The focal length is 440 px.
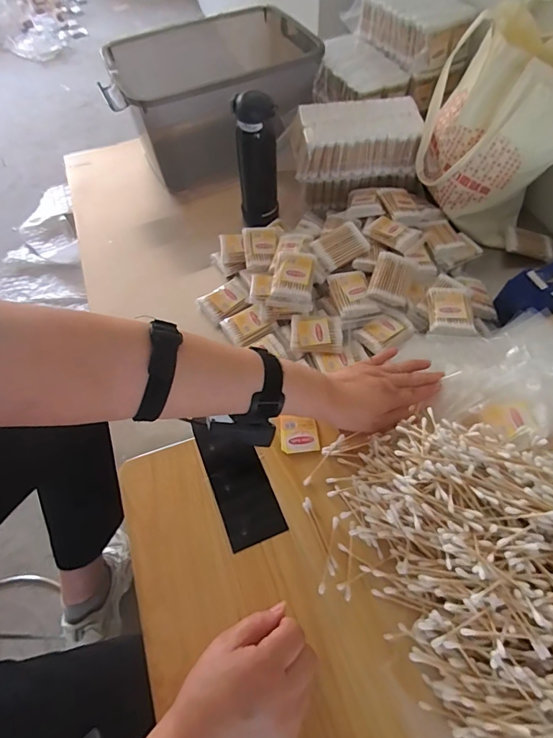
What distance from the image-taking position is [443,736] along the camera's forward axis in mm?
375

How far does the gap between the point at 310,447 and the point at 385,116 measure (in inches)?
22.10

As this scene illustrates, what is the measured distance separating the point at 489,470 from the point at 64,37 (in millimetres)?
2774

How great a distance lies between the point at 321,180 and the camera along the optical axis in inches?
28.64

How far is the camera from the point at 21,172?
1618 millimetres

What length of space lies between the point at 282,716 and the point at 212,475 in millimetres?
219

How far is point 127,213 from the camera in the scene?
86.3cm

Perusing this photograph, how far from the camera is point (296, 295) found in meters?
0.616

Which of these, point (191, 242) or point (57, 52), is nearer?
point (191, 242)

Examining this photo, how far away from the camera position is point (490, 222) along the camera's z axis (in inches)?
28.55

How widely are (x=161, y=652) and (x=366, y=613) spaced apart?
0.626 ft

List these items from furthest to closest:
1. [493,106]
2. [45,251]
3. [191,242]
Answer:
[45,251]
[191,242]
[493,106]

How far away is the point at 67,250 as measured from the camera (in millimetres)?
1331

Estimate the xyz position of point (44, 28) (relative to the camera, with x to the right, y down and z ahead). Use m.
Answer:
(-1.200, -1.771, 2.094)

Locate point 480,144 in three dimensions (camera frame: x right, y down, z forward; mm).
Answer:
(290, -326, 604)

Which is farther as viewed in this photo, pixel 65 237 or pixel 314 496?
pixel 65 237

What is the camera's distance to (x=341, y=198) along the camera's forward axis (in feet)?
2.543

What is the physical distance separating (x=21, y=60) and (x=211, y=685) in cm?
268.6

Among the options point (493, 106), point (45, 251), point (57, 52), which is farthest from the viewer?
point (57, 52)

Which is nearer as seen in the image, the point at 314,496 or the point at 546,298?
the point at 314,496

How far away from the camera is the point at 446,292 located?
608 mm

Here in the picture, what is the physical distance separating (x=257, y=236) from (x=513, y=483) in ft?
1.609

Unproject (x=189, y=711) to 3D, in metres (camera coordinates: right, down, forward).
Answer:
(-0.067, 0.255, 0.349)
